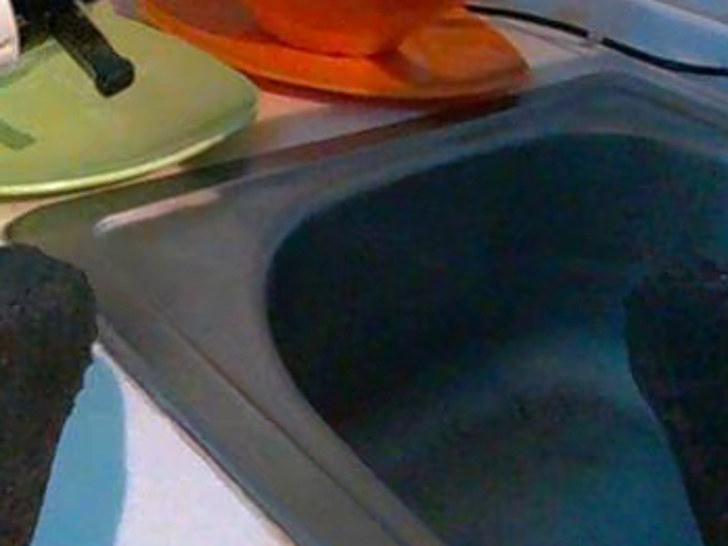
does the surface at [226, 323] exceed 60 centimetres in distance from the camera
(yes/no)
no
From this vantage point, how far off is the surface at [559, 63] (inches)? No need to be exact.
21 inches
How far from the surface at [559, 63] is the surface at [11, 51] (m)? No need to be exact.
0.38 metres
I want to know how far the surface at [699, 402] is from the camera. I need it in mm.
90 millimetres
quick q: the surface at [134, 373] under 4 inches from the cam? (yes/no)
no
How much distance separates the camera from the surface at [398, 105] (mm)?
423 millimetres
